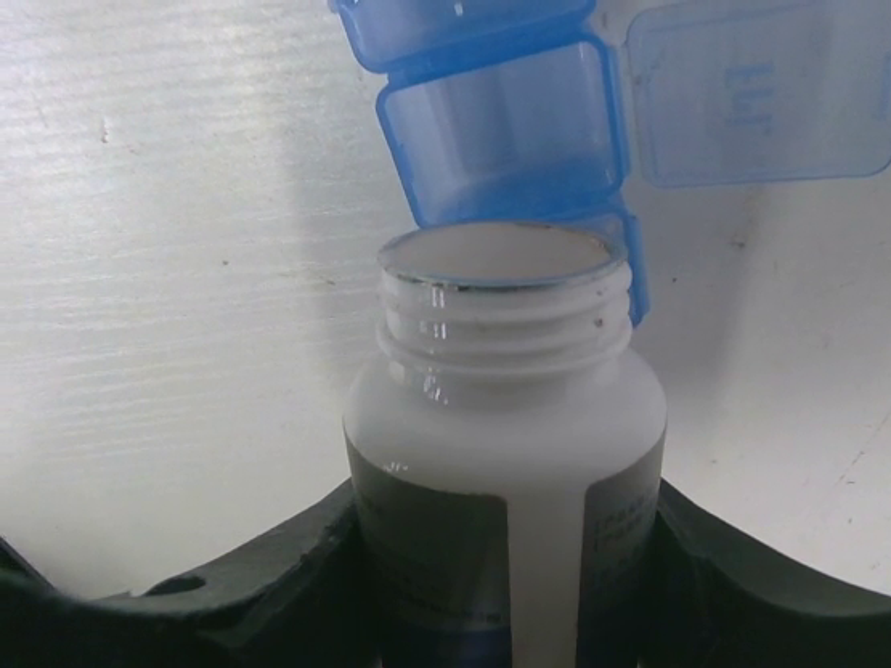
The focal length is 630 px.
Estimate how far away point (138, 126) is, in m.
0.123
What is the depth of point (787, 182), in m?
0.129
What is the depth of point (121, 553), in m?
0.211
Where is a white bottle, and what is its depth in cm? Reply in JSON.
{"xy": [508, 418], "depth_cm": 8.1}
